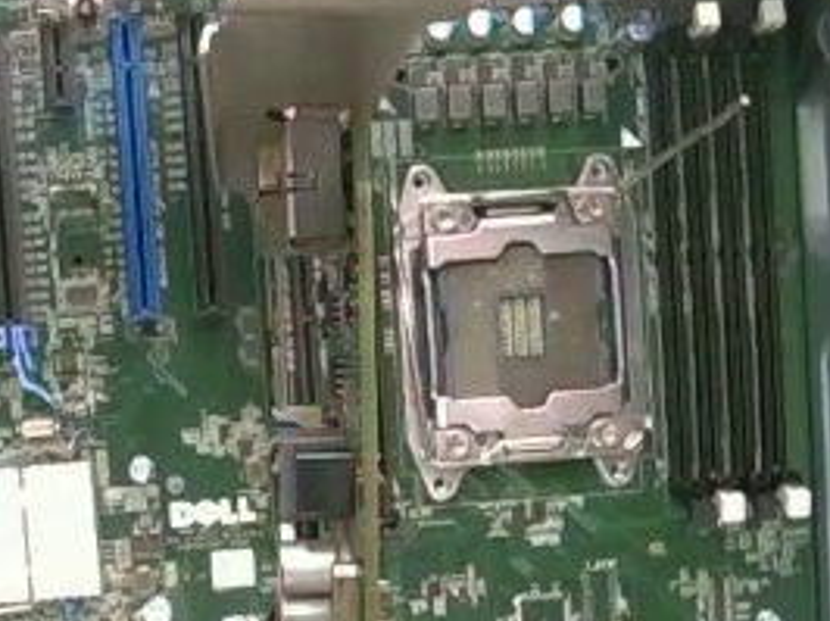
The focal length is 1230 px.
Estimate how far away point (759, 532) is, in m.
0.391
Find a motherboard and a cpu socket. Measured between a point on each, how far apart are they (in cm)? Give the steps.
Motherboard: pixel (76, 366), depth ≈ 38.0 cm
Cpu socket: pixel (519, 282), depth ≈ 38.3 cm
Gap across the image ≈ 14.0 cm
Depth gap = 38.3 - 38.0 = 0.3 cm
Distance = √(gap across the image² + depth gap²) = √(14.0² + 0.3²) = 14.0 cm
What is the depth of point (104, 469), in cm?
38.4
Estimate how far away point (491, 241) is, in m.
0.380
